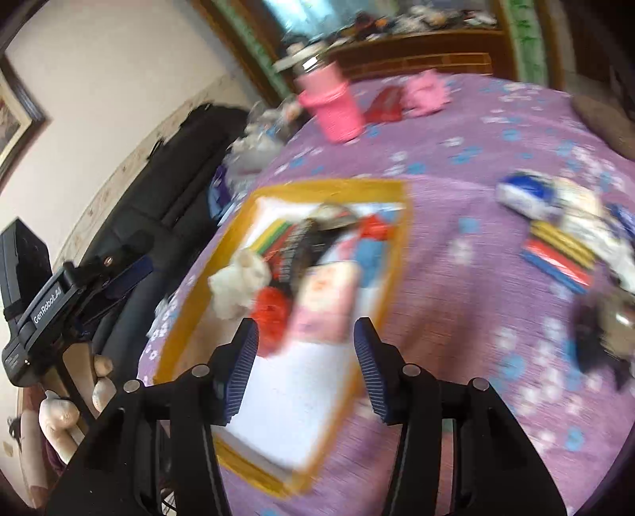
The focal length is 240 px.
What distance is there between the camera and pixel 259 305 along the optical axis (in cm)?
23.0

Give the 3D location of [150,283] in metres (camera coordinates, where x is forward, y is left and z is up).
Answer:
(0.929, 0.687, -0.101)

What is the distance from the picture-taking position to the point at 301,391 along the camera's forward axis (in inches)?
7.87

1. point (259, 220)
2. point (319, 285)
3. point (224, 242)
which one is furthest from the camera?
point (259, 220)

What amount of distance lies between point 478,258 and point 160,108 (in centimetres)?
158.9

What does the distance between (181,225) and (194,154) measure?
0.384m

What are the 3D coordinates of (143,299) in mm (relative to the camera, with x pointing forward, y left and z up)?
(906, 716, -170)

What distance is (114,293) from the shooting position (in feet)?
0.580

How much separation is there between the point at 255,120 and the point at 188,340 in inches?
46.85

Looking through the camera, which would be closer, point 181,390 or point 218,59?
point 181,390

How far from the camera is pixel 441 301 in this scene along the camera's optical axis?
0.186 metres

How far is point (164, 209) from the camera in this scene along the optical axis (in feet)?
3.283

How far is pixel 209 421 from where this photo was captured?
6.3 cm

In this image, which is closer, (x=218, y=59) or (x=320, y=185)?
(x=320, y=185)

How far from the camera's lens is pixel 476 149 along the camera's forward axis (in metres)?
0.250

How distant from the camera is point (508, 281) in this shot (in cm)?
16.0

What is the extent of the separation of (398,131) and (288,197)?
22.0cm

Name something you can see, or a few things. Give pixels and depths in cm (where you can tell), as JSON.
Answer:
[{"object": "pink packet", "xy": [329, 301], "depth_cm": 20.4}, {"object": "striped cloth", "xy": [556, 254]}, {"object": "white plush", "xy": [234, 286], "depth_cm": 27.3}, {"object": "yellow-rimmed box", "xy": [401, 246], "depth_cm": 21.0}]
